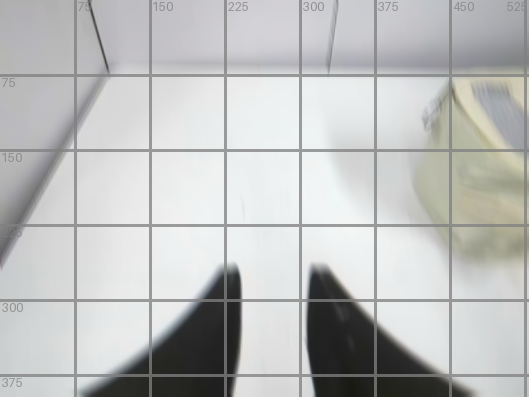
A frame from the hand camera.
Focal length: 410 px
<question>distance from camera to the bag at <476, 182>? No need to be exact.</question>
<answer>From where the picture was taken, the bag at <476, 182> is about 14 inches away.</answer>
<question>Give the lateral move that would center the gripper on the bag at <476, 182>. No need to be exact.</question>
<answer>I need to move sideways to line up with the bag at <476, 182>, and the move is 7 inches to the right.</answer>
